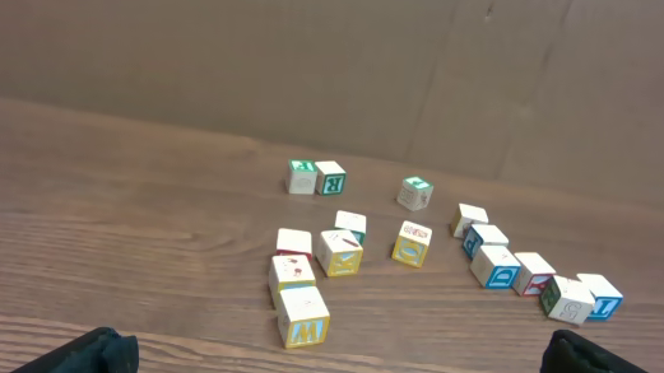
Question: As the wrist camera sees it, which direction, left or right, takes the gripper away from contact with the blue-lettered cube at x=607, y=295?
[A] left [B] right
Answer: [A] left

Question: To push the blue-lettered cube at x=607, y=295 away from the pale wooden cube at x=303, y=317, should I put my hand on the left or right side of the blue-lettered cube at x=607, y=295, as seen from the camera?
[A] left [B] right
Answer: [A] left

